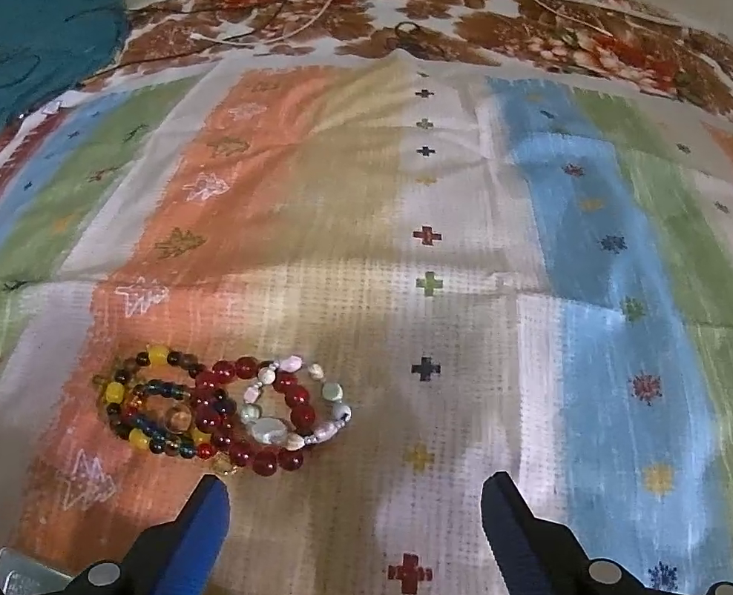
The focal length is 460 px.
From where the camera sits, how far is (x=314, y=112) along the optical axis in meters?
0.457

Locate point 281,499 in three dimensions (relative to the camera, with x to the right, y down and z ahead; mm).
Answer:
(-43, 100, 209)

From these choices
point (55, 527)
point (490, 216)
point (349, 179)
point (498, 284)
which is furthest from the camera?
point (349, 179)

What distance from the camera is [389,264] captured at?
0.954ft

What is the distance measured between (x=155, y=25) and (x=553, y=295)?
0.883 meters

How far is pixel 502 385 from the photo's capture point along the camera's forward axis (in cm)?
24.1

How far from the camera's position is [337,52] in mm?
584

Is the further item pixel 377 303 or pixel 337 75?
pixel 337 75

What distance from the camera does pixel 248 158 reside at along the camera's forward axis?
405 millimetres

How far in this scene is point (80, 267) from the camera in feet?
1.055

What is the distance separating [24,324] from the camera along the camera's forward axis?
28.2cm

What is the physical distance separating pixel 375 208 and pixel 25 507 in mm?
317

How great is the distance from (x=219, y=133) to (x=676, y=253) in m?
0.443

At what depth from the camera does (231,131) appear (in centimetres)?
44.0

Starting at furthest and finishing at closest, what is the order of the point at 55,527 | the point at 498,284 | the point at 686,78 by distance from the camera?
1. the point at 686,78
2. the point at 498,284
3. the point at 55,527

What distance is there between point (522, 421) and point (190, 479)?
0.182m

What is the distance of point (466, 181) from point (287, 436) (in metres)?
0.251

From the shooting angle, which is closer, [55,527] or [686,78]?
[55,527]

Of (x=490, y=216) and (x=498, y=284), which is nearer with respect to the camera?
(x=498, y=284)

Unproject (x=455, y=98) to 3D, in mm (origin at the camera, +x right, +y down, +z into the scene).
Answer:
(97, -225, 469)

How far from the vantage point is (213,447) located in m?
0.226

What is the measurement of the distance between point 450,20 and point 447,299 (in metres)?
0.592

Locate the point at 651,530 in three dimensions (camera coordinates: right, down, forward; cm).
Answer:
(15.5, 11.7, 18.5)
